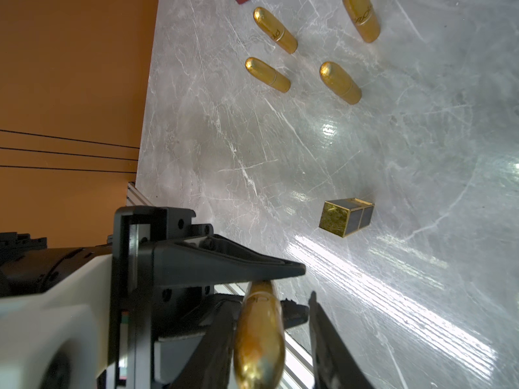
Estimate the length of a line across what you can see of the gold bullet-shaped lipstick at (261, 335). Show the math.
Real span: about 1.8 cm
Opposite edges: (235, 335), (284, 335)
Apparent span = 284 - 235 = 49 px
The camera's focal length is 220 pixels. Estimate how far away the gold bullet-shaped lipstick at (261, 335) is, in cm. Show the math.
Distance from the camera = focal length * real span / apparent span = 220 * 1.8 / 49 = 8.1 cm
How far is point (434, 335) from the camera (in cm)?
19.8
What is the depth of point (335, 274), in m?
0.258
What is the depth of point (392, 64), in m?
0.219
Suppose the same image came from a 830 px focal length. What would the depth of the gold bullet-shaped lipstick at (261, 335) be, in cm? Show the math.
Distance from the camera = focal length * real span / apparent span = 830 * 1.8 / 49 = 30.5 cm
